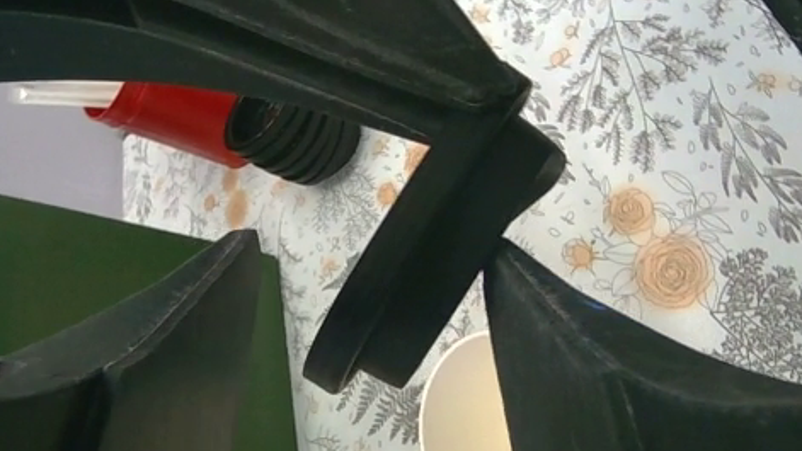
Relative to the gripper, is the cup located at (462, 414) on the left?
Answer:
No.
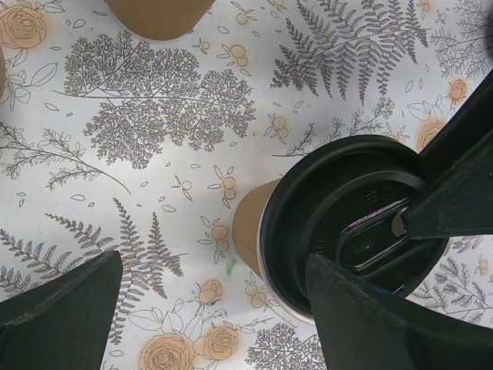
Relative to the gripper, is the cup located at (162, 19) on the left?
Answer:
Yes.
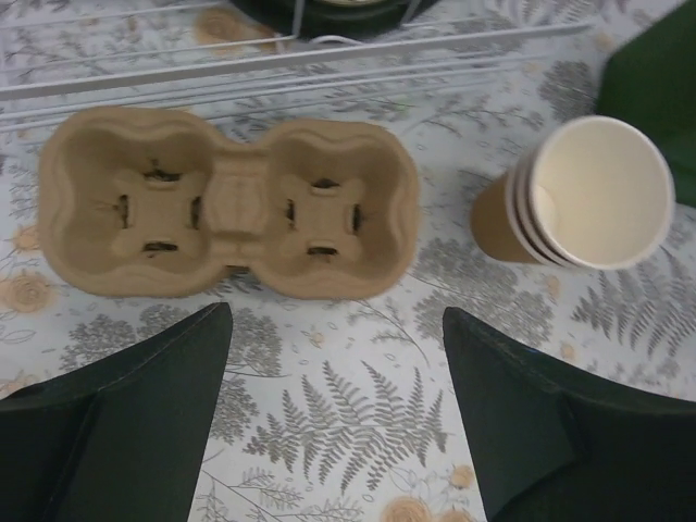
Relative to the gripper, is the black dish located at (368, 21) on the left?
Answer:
No.
